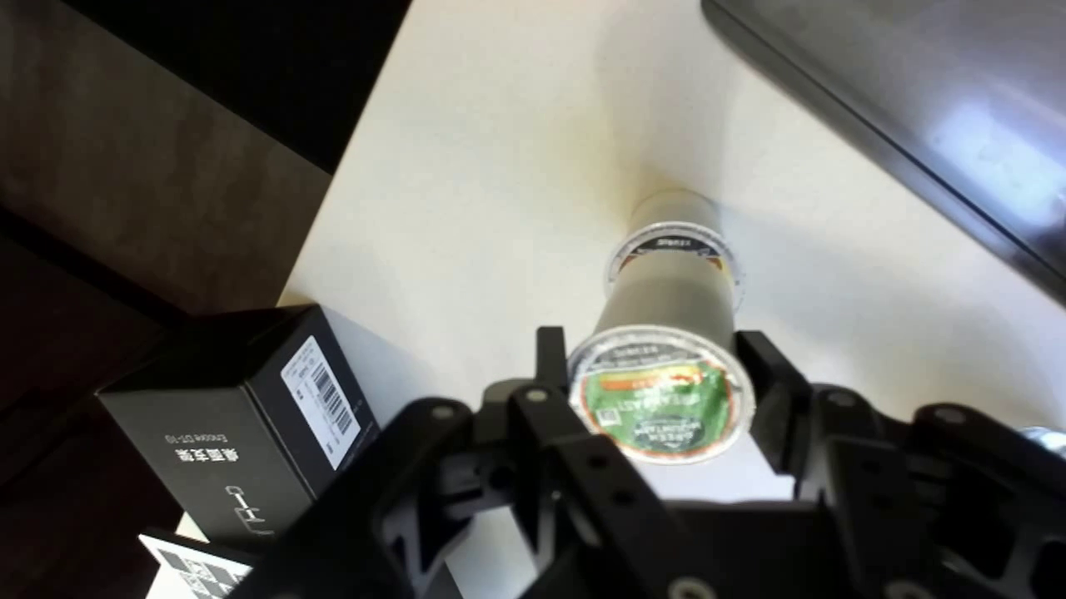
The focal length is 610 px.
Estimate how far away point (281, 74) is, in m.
1.197
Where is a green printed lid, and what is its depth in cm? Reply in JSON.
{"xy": [660, 388], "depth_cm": 15.3}
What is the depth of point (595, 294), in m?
0.281
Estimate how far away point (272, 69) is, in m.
1.197
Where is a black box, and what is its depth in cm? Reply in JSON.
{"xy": [238, 408], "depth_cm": 27.1}
